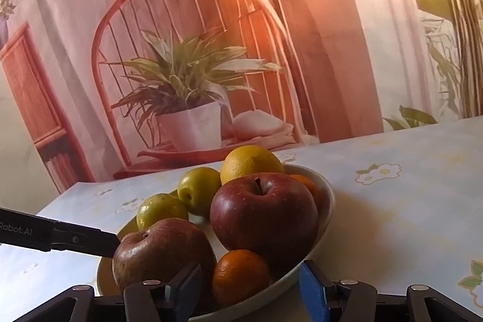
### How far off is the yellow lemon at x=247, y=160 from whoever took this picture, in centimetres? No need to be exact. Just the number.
26

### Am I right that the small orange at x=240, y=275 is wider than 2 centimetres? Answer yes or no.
Yes

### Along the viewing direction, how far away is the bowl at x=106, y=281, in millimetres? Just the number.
222

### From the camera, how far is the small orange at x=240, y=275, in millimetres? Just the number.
166

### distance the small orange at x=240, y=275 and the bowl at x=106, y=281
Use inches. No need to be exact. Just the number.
5

